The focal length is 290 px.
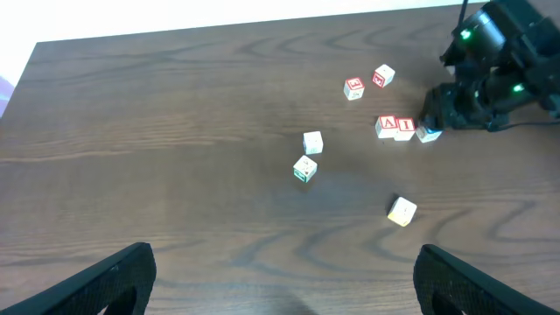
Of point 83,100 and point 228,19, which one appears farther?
point 228,19

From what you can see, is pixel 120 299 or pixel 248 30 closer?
pixel 120 299

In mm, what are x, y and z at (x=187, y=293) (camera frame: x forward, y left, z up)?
(421, 141, -202)

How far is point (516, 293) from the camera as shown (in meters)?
0.062

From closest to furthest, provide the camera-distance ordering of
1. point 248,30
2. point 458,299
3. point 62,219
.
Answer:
point 458,299 < point 62,219 < point 248,30

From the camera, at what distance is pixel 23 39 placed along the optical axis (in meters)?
0.704

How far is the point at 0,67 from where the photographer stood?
0.731m

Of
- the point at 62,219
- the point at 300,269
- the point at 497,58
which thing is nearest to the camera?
the point at 497,58

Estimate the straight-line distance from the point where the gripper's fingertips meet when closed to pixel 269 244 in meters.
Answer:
0.372

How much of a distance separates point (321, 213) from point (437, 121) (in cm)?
23.1

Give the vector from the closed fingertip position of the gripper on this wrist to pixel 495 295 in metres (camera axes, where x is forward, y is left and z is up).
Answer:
(-0.035, -0.047, 0.004)

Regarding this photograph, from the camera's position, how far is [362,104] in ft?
1.903

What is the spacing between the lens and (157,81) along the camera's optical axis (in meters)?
0.626

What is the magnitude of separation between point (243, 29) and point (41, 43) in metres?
0.503

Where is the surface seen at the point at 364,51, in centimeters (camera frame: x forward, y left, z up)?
(65.4, -19.0, 24.6)

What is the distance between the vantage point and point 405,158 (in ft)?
1.700

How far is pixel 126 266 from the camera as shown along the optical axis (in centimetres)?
8.1

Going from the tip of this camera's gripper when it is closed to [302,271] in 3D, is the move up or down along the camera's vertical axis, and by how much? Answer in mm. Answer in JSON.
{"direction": "down", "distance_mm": 140}

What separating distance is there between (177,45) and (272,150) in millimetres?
376

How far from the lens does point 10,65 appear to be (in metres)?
0.741

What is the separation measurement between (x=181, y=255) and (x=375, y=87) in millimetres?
494

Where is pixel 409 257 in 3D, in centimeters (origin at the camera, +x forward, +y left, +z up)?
(43.7, -19.7, -15.4)

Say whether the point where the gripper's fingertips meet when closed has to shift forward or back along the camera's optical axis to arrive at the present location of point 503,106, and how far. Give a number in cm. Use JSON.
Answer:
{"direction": "forward", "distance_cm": 24.2}

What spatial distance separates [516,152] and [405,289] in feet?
1.109

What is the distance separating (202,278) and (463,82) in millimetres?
482

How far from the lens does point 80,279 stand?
68 mm

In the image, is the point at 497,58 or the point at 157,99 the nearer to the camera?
the point at 497,58
